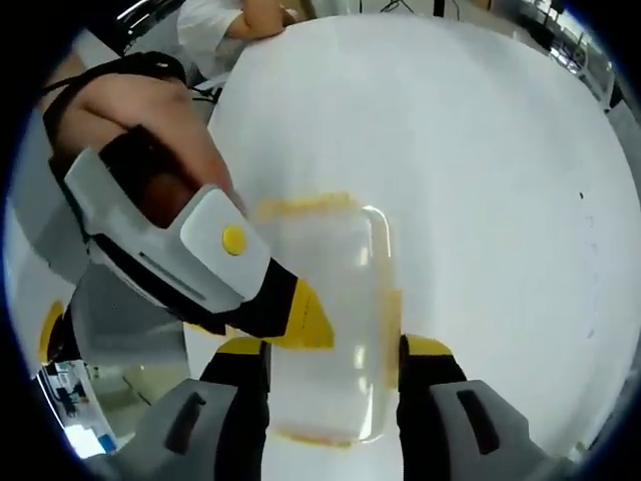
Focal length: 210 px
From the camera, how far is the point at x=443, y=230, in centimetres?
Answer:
18 cm
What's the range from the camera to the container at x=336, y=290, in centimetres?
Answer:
19 cm
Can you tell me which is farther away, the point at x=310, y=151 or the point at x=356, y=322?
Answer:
The point at x=310, y=151
